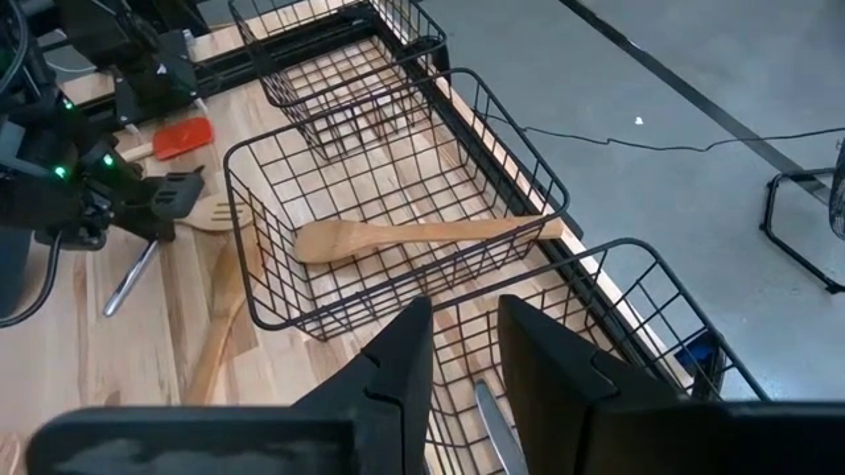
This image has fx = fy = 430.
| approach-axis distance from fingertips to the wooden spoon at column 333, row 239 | 36.0 centimeters |
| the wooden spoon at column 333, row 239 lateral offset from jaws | left: 12.2 centimeters |
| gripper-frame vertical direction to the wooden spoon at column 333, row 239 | down |
